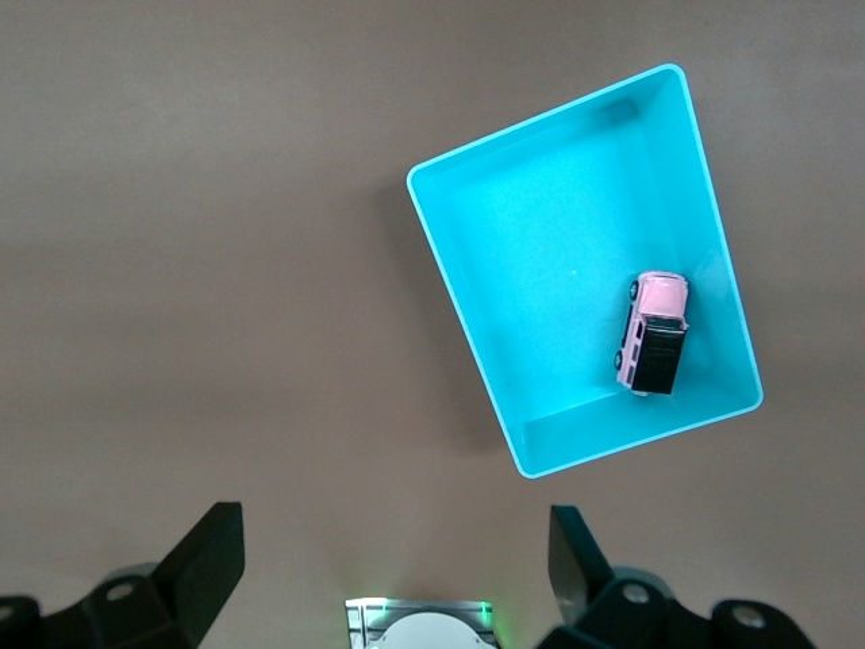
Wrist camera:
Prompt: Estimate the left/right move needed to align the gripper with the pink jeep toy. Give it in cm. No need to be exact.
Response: 23 to the right

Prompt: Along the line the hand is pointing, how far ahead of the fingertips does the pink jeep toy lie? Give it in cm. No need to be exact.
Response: 36

